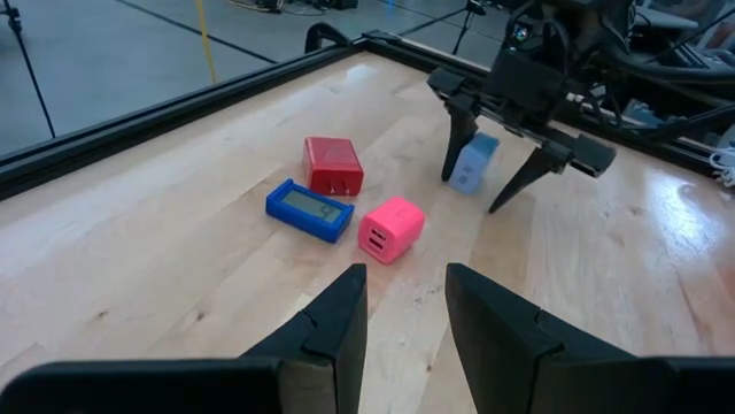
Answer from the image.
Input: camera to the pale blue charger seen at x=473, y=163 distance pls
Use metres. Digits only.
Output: 0.364
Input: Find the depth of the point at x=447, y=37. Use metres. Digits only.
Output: 4.434
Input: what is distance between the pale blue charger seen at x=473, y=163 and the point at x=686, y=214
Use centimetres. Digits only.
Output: 30.6
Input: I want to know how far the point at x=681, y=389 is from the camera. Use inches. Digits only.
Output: 1.4
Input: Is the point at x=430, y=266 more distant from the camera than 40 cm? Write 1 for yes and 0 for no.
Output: 0
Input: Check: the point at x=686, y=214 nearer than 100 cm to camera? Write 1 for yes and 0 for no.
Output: 1
